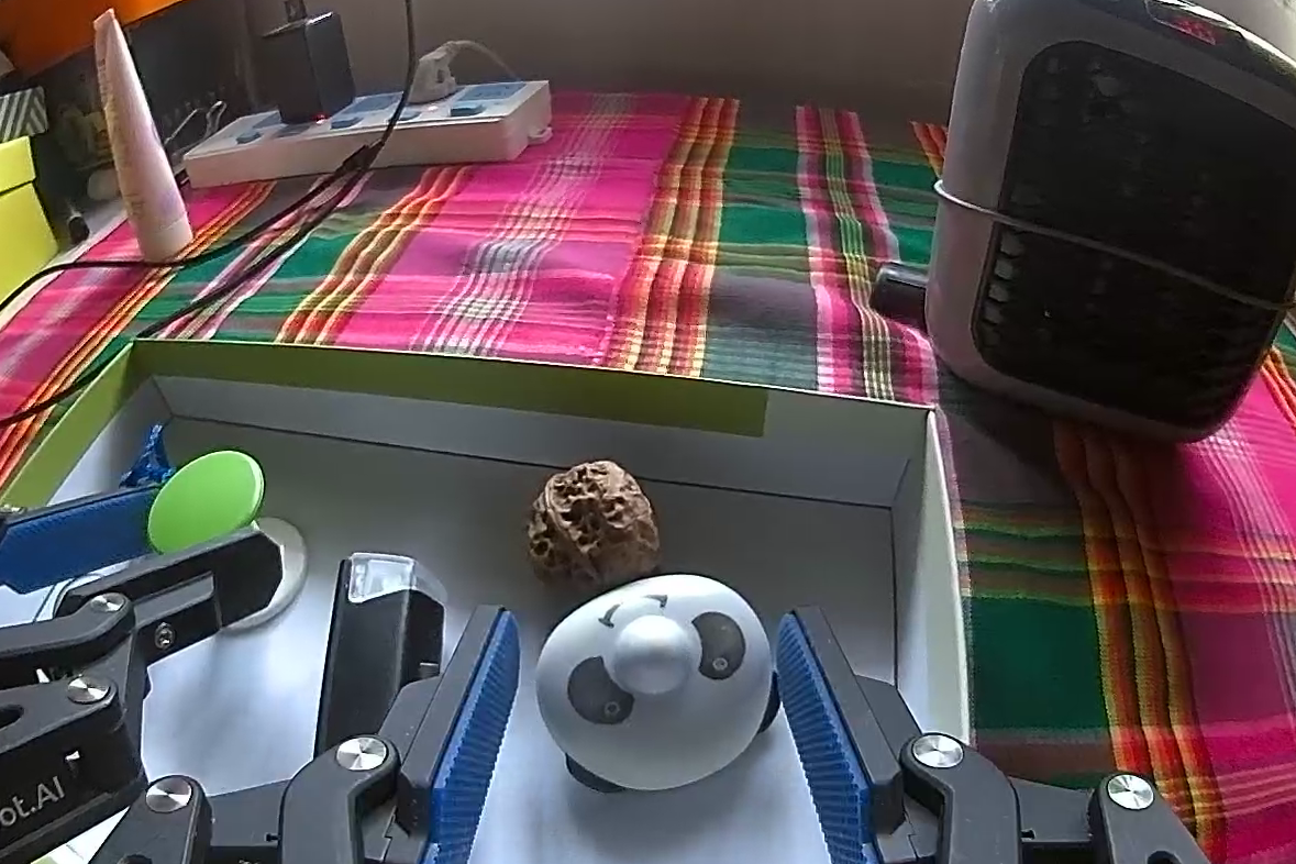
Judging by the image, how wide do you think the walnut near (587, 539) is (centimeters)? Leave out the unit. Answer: 2.8
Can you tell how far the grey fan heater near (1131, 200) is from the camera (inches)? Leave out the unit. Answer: 5.0
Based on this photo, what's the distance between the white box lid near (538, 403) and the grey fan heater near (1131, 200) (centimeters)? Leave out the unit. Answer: 15.9
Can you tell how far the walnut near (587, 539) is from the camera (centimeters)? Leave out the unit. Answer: 13.2
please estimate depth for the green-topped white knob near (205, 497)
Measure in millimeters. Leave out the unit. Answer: 134
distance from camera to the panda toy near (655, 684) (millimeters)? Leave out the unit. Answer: 115
